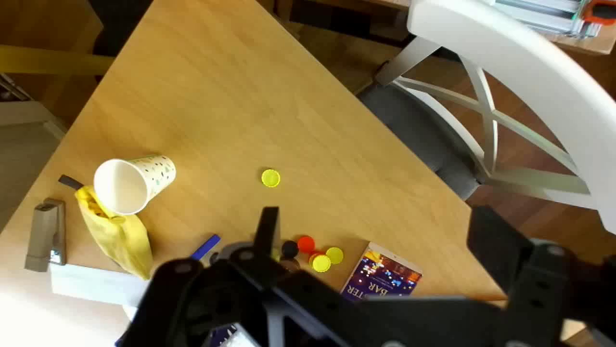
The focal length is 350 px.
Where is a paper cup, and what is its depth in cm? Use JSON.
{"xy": [131, 181], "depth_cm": 61.2}
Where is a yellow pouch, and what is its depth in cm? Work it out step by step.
Location: (118, 232)
Edges: (77, 200), (152, 260)
Apparent span = sqrt((152 - 77)^2 + (260 - 200)^2) = 96 px
Physical span ≈ 16.8 cm
Depth = focal length * physical span / apparent span = 350 * 16.8 / 96 = 61.2 cm
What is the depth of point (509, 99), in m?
1.218
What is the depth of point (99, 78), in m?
1.423
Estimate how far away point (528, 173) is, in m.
0.639
